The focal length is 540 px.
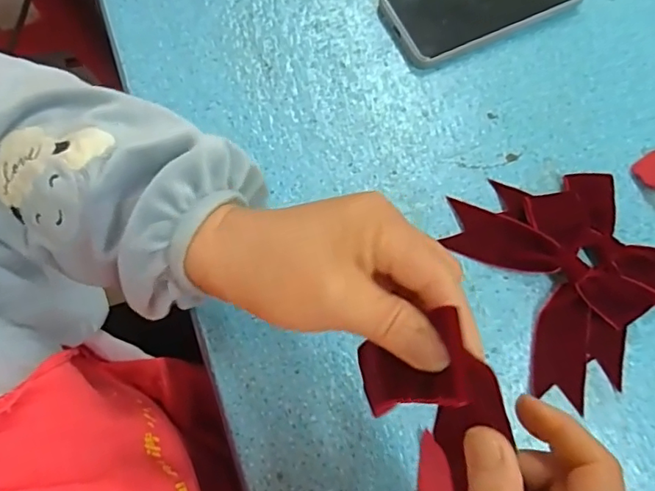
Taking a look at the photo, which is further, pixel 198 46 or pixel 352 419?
pixel 198 46

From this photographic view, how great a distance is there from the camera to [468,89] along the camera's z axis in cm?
44.0

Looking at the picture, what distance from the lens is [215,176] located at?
256 millimetres

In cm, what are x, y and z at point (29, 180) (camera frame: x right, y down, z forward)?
(-14.6, -3.2, 26.0)

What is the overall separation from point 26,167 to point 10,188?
0.61 inches

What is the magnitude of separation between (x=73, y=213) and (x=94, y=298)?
0.191 metres

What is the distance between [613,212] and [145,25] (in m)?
0.396

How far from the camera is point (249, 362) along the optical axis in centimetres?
36.1

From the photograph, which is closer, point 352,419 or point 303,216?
point 303,216

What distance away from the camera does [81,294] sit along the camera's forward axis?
1.345 feet

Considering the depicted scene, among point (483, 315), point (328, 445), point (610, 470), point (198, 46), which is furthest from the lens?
point (198, 46)

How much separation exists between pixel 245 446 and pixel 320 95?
0.270 metres

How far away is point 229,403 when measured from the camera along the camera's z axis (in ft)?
1.150

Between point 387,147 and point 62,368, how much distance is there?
0.274 metres

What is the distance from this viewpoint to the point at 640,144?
1.427 feet

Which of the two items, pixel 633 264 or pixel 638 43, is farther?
pixel 638 43

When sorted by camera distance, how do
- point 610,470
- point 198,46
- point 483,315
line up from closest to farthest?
point 610,470 < point 483,315 < point 198,46

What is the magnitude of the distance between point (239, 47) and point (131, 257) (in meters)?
0.256

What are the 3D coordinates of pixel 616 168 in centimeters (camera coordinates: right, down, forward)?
(22.7, -6.0, 42.8)

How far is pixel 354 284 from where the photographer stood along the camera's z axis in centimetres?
21.8

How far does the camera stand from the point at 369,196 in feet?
0.764

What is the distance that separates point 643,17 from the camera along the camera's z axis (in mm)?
474

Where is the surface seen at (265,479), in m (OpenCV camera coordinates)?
(-0.040, 0.151, 0.339)
